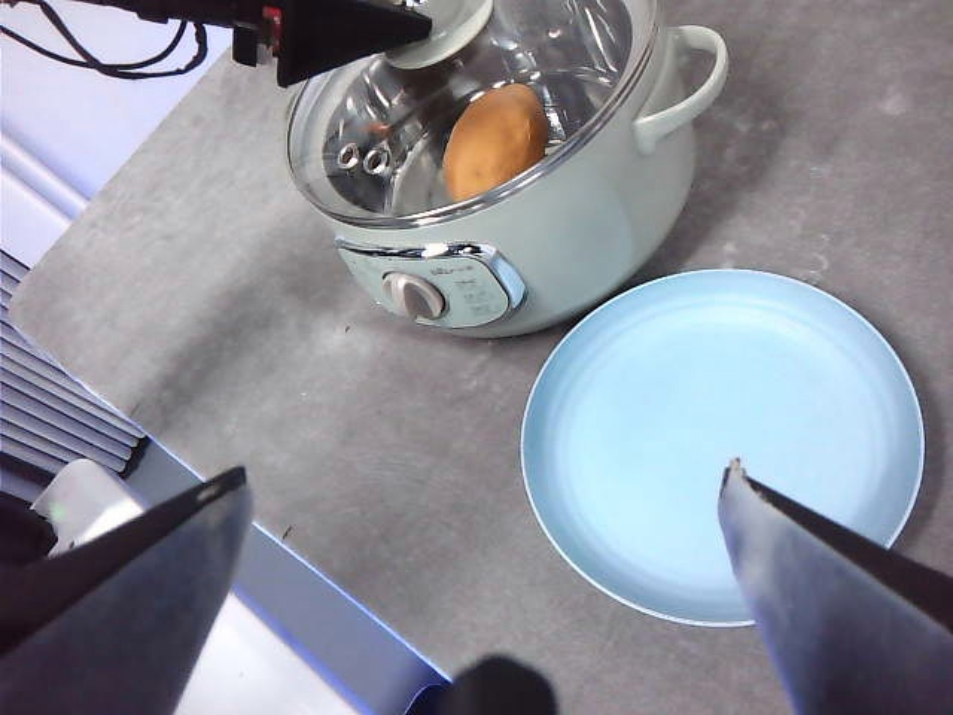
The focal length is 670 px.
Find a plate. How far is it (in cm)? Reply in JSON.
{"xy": [703, 368], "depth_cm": 39.2}
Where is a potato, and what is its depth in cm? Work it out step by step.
Position in the image: (498, 137)
Opposite edges: (444, 167), (543, 109)
Apparent span = sqrt((543 - 444)^2 + (167 - 109)^2) = 115 px
True span: about 7.5 cm
Depth = focal length * true span / apparent span = 670 * 7.5 / 115 = 43.7 cm
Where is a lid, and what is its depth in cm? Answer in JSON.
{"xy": [373, 122], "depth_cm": 46.4}
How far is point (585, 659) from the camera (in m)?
0.35
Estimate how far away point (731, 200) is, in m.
0.45
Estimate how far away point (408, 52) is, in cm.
37.0
